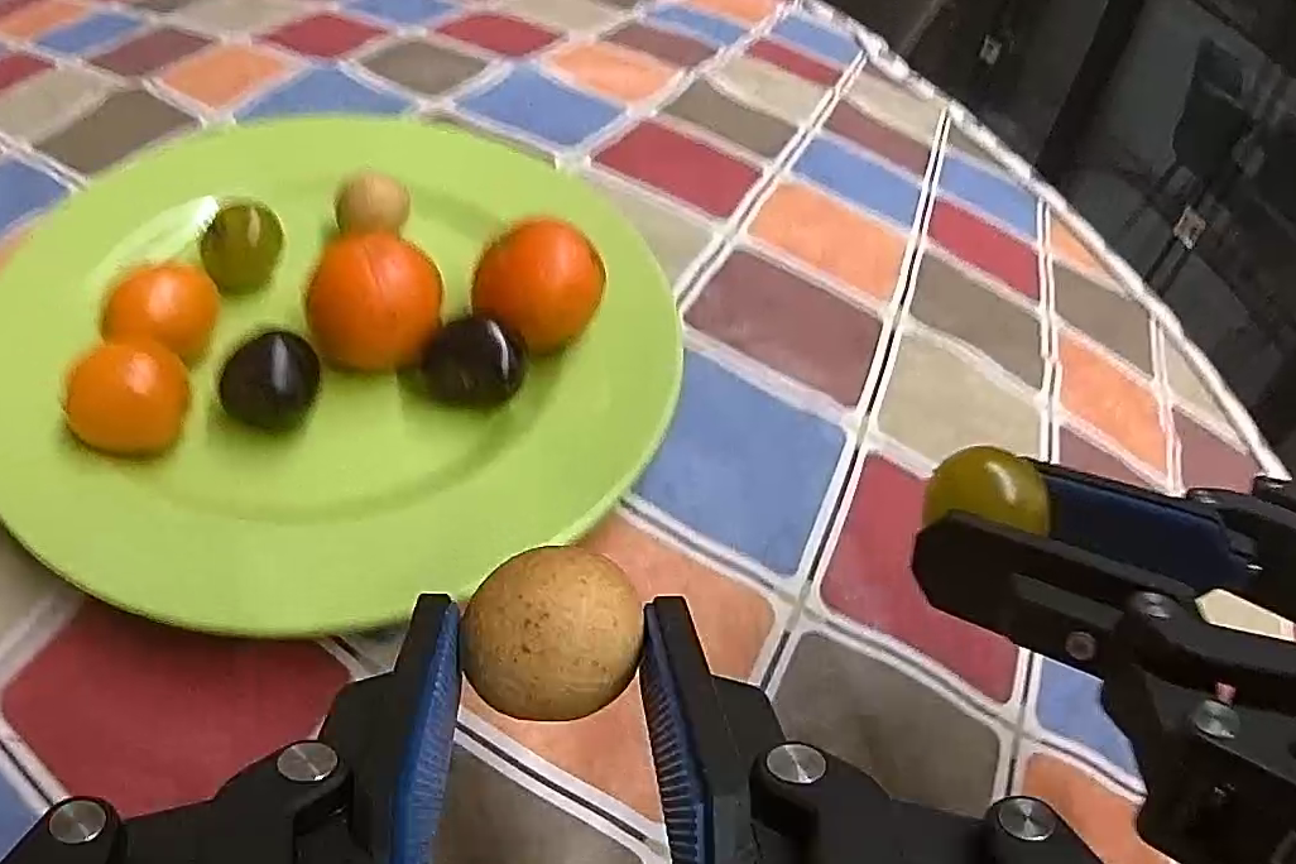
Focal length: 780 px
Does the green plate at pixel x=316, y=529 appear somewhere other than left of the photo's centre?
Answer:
no
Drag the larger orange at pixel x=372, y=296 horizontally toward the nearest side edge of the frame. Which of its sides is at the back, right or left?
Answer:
right
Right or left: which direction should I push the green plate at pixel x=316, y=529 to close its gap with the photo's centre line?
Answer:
right
